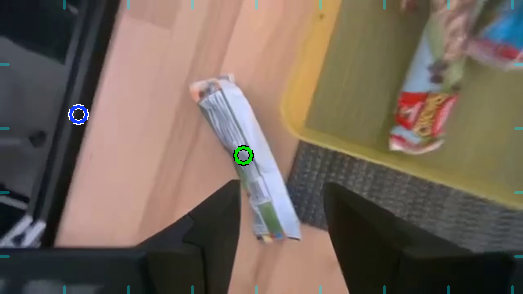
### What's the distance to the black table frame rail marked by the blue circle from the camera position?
8.7 inches.

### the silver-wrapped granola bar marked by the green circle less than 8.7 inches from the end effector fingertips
Yes.

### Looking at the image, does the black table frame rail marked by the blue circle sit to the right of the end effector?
No.

